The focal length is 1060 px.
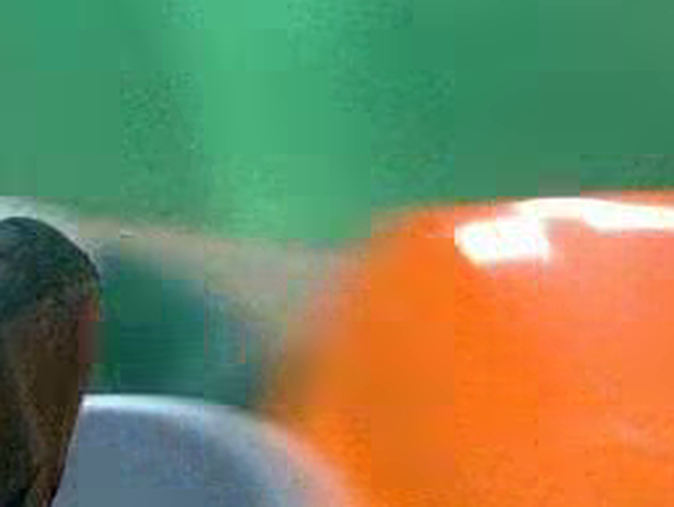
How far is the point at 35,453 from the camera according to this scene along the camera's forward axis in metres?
0.09

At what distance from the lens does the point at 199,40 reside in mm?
408

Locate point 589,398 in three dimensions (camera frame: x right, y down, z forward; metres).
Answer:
(0.062, 0.035, 0.260)

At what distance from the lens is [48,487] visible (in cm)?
8.8

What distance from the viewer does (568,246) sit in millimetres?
267

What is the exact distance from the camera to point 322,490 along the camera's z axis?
174mm

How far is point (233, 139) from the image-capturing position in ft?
1.38

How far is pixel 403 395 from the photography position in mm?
234

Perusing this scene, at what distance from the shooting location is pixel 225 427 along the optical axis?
0.18 m

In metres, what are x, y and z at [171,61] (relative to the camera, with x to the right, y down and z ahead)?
(-0.066, -0.077, 0.421)

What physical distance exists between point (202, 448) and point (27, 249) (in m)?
0.10

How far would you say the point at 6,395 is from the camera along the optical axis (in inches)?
3.10

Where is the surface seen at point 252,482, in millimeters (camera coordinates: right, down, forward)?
(-14, 37, 176)
